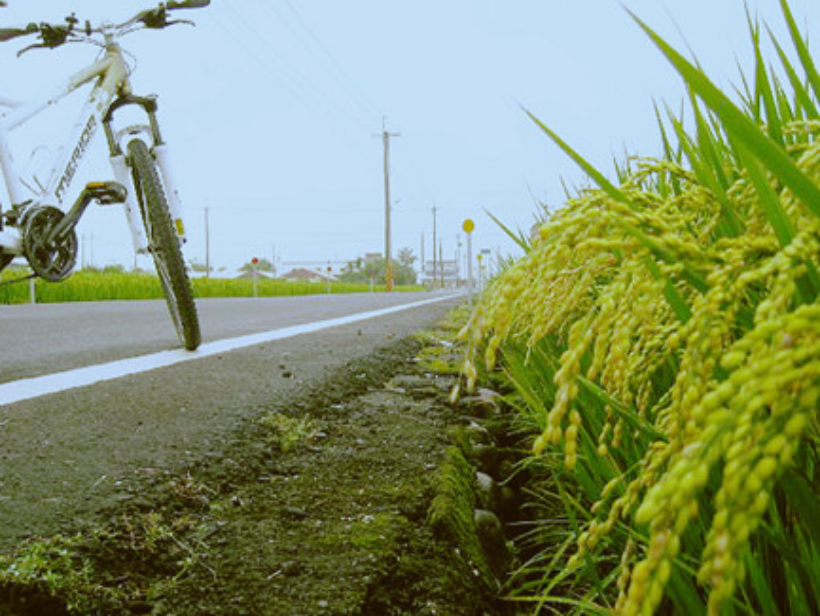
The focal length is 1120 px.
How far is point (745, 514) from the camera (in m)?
1.158
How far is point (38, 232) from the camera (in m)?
3.028
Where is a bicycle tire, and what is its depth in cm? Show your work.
Location: (163, 243)
Endpoints: (135, 139), (194, 349)
Apparent span = √((194 - 135)² + (349 - 139)²) = 218 px
Real span ≈ 60.6 cm
Distance = focal length × real span / apparent span = 1120 × 60.6 / 218 = 311.3 cm
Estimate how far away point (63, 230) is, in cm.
307.9
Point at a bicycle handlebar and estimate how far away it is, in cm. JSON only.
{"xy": [71, 23], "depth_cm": 333.3}
